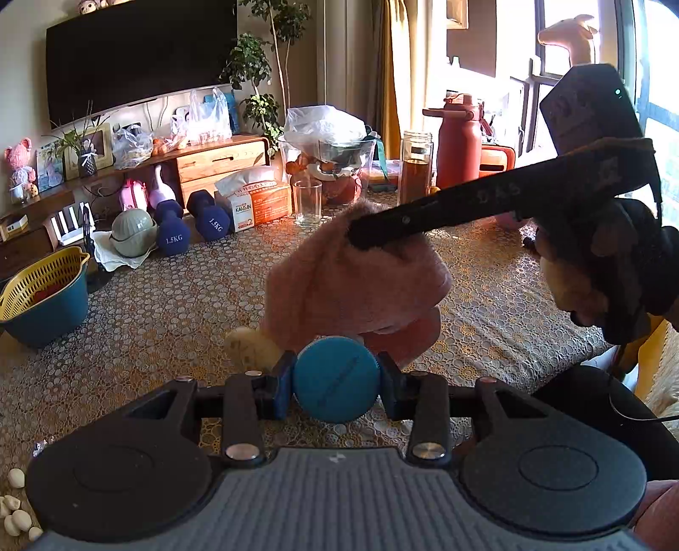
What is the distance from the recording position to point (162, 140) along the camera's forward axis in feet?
4.644

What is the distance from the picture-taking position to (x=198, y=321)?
1.172 ft

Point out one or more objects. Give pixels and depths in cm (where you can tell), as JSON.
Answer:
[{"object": "round blue container", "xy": [336, 377], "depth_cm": 12.1}, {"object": "yellow strainer", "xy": [43, 297]}, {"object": "fluffy pink cloth", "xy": [357, 284]}, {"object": "red flask", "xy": [458, 144], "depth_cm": 58.3}, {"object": "tea bottle", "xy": [416, 165], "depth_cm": 54.1}, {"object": "tissue box", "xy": [259, 204], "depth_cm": 55.6}]

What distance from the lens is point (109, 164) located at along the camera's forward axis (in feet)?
4.516

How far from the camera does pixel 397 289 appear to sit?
0.184m

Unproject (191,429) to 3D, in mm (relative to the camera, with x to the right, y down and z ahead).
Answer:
(-40, 41, 74)

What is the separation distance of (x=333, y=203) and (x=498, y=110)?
2.241 m

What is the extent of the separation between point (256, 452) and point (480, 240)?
1.847ft

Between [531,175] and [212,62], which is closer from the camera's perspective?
[531,175]

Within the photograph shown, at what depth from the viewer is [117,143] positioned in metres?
1.161

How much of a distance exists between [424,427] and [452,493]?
2.4cm

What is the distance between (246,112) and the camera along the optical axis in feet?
5.327

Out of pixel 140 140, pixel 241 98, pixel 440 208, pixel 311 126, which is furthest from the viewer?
pixel 241 98

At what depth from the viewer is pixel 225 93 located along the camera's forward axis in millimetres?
1525

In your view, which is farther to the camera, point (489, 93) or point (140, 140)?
point (489, 93)

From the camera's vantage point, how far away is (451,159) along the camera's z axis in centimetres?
61.0

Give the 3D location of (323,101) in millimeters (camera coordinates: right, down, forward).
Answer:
(-74, -1077, 1674)

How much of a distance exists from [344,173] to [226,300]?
1.223 feet
